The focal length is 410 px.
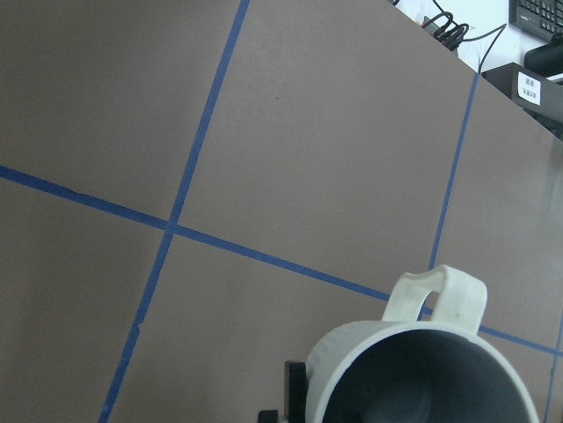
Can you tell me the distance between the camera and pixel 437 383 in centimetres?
23.4

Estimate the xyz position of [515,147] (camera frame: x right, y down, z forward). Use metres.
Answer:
(0.417, -0.118, 0.731)

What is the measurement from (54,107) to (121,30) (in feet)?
0.34

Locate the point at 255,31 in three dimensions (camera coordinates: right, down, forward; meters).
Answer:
(-0.031, -0.213, 0.477)

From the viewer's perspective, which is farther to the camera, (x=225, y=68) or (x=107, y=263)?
(x=225, y=68)

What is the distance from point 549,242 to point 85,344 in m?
0.81

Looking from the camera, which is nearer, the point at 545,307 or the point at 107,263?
the point at 107,263

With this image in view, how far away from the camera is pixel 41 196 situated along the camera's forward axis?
37.0 centimetres

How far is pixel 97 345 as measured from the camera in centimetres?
39.1

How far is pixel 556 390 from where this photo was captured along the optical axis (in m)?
0.80

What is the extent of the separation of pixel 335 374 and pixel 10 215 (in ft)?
1.07

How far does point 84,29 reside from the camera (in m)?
0.39

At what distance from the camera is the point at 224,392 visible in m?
0.46

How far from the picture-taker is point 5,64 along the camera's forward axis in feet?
1.17

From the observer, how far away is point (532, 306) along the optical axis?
0.76m

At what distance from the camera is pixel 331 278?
0.53 metres

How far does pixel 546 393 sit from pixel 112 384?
791mm

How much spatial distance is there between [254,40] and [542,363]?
0.77 metres

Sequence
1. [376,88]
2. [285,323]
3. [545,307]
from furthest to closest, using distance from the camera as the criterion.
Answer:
[545,307]
[376,88]
[285,323]

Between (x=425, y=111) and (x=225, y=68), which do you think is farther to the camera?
(x=425, y=111)

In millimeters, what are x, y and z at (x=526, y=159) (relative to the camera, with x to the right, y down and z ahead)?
(448, -100, 747)

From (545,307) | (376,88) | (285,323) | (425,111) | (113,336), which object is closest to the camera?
(113,336)
